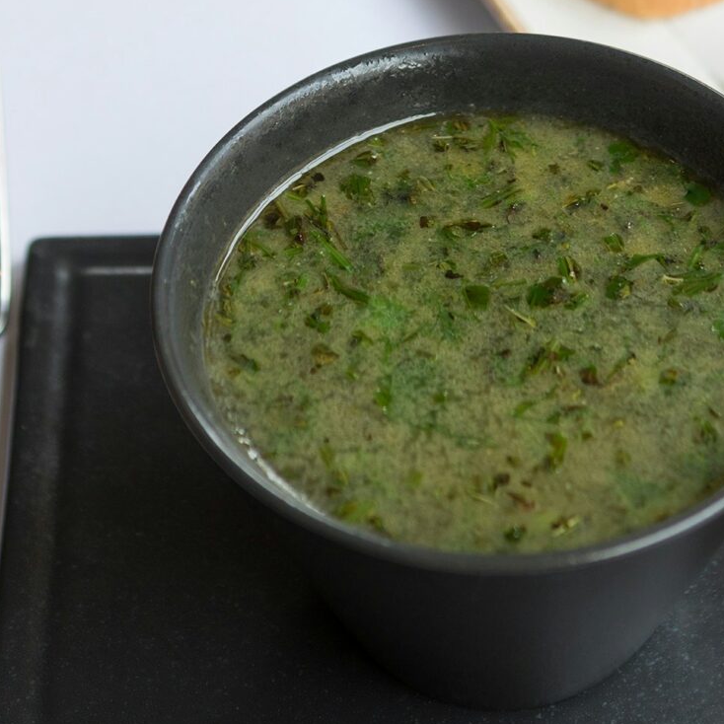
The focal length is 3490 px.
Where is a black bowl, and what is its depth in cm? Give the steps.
Location: (489, 590)
Edge pixels: (499, 35), (504, 706)
Apparent size = sqrt((504 - 499)**2 + (706 - 35)**2) = 671 px
Physical size ~ 11.0 cm
Distance = focal length * physical size / apparent size = 3490 * 11.0 / 671 = 57.2 cm
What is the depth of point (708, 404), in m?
0.569
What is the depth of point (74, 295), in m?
0.644
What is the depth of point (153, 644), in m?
0.591
